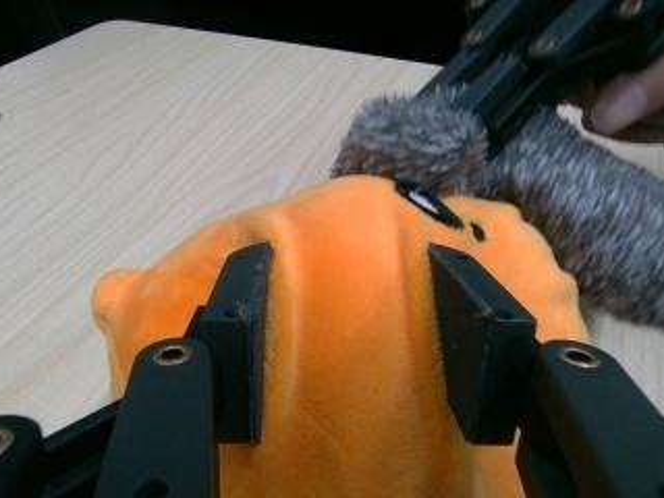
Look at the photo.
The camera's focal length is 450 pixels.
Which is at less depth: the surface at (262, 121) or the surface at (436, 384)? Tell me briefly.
The surface at (436, 384), I think.
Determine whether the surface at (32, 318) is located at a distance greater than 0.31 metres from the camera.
no
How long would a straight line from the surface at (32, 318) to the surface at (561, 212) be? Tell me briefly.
approx 0.240 metres
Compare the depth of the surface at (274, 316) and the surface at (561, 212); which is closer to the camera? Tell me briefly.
The closer one is the surface at (274, 316).
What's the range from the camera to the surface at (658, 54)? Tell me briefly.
I'd estimate 0.161 metres.
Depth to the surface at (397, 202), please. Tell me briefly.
About 0.128 metres.
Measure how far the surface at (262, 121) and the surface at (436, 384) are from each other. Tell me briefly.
0.303 metres or so.
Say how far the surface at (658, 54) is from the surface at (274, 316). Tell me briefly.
About 0.163 metres, straight-line.
